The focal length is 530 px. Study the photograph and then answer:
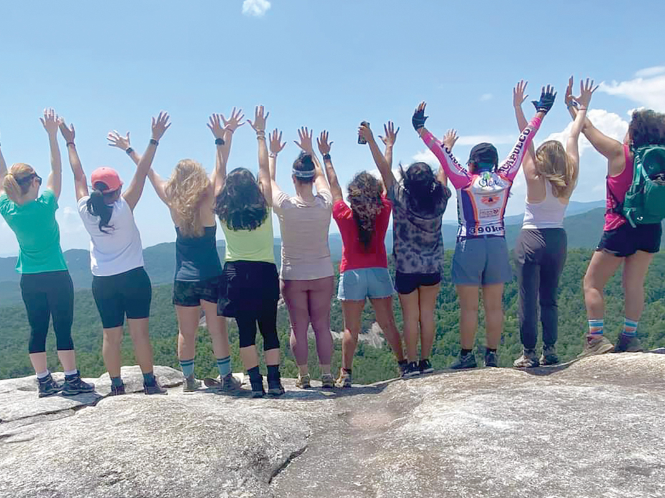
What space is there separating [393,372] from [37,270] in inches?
1876

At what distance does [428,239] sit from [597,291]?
8.01ft

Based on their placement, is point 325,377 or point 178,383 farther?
point 178,383

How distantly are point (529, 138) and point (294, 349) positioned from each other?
4208 mm

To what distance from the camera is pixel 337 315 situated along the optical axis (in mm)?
43593

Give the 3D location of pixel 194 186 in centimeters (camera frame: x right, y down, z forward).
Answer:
(-177, -80, 684)

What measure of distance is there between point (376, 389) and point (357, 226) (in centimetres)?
215

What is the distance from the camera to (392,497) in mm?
3722

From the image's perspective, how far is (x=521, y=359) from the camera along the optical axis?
24.0 ft

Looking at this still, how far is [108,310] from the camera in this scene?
689cm

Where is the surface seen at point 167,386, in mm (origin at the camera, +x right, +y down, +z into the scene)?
(-2867, 2407, 9312)

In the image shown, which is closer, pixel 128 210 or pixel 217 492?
pixel 217 492

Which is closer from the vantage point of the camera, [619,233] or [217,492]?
[217,492]

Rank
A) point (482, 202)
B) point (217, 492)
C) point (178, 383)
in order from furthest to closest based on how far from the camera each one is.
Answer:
point (178, 383) > point (482, 202) > point (217, 492)

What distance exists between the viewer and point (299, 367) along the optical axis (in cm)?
743

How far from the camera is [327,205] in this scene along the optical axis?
6986 mm

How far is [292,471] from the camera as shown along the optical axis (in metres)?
4.47

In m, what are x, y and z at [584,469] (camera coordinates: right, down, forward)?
(1.80, 1.57, 3.75)

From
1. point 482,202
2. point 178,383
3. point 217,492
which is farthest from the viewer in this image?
point 178,383

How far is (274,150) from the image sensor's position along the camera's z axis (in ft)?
24.8

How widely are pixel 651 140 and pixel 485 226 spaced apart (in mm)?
2447

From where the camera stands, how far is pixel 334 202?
7172mm

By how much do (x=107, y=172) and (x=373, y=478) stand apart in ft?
16.5
